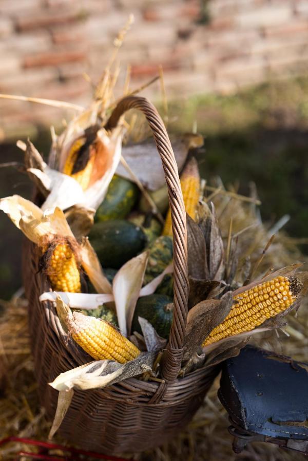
[request] closer one? the small green squash @ column 116, row 242 / the corn cob @ column 256, row 307
[reply] The corn cob.
[request] How much distance separates the camera from the shriveled dried leaf @ column 103, row 373? Use millimetres.
[reply] Looks like 859 mm.
[request] Could you estimate how far the braided basket handle is from the camera? Use millimetres.
[reply] The braided basket handle sits about 856 mm away.
[request] What's the depth to the wicker basket? Use millimetres.
[reply] Roughly 900 mm.
[request] Distance, the braided basket handle @ column 176, row 229 to the corn cob @ column 256, row 307? Use millimetres.
[reply] About 151 mm.
[request] What is the depth value of the spot at column 191, row 157? Use millimetres.
[reply] Close to 1159 mm.
[request] Find the depth of the spot at column 140, row 244. Use millimetres.
[reply] About 1115 mm from the camera.
[request] Let me know the depth of the spot at column 236, row 337. Use millimetres.
[reply] Maybe 935 mm.
